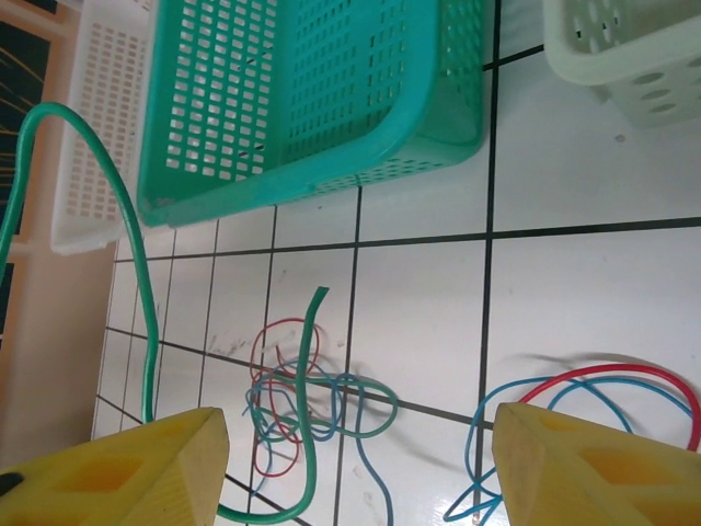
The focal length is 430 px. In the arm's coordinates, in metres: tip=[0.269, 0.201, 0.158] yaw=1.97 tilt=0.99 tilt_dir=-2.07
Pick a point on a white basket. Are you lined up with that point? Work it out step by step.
White basket: pixel (633, 49)
Going straight down, the gripper lands at: (582, 395)
Gap right in the picture ≈ 0.054 m
Gap up in the picture ≈ 0.100 m
Picture right, in the arm's axes = (cos(yaw), sin(yaw)) = (cos(1.97), sin(1.97)) = (-0.389, 0.921)
Picture up, in the arm's axes = (-sin(yaw), cos(yaw)) = (-0.921, -0.389)
Move = gap right · picture right + gap up · picture up = 0.054 · (-0.389, 0.921) + 0.100 · (-0.921, -0.389) = (-0.113, 0.011) m
New position = tip + move = (0.269, 0.201) + (-0.113, 0.011) = (0.156, 0.212) m
Length of the move = √((-0.113)² + 0.011²) = 0.114 m
Lined up (within 0.02 m)? 0.114 ≥ 0.02, so no
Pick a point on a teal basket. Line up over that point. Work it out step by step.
Teal basket: pixel (283, 101)
Going straight down, the gripper lands at: (582, 395)
Gap right in the picture ≈ -0.203 m
Gap up in the picture ≈ 0.244 m
Picture right, in the arm's axes = (cos(yaw), sin(yaw)) = (cos(1.97), sin(1.97)) = (-0.389, 0.921)
Picture up, in the arm's axes = (-sin(yaw), cos(yaw)) = (-0.921, -0.389)
Move = gap right · picture right + gap up · picture up = -0.203 · (-0.389, 0.921) + 0.244 · (-0.921, -0.389) = (-0.146, -0.282) m
New position = tip + move = (0.269, 0.201) + (-0.146, -0.282) = (0.123, -0.081) m
Length of the move = √((-0.146)² + (-0.282)²) = 0.318 m
Lined up to begin with (within 0.02 m)? 0.318 ≥ 0.02, so no
